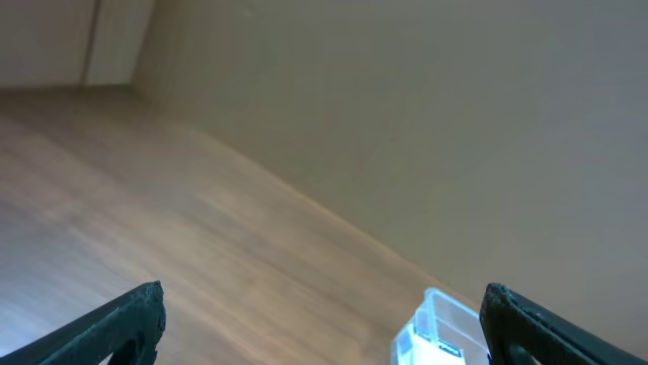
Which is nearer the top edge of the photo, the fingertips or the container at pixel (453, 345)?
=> the fingertips
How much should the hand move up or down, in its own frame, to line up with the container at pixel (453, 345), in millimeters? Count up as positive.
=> -304
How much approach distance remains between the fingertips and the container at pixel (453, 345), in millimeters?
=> 219
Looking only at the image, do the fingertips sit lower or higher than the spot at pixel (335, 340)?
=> higher
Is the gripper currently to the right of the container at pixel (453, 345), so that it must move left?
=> no
